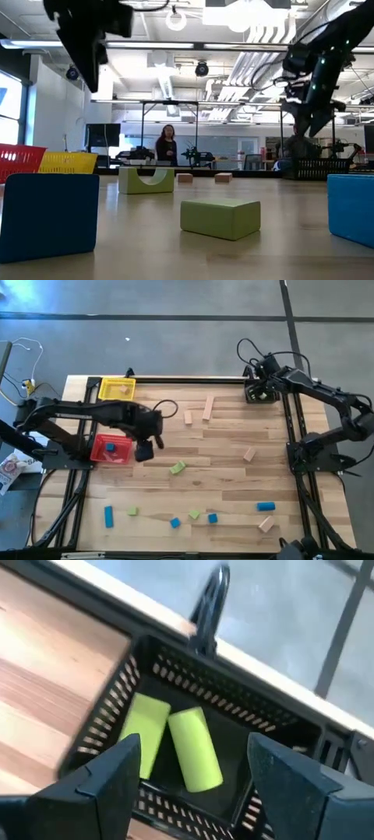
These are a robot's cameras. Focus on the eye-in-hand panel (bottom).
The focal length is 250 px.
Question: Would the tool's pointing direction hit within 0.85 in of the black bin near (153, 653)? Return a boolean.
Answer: False

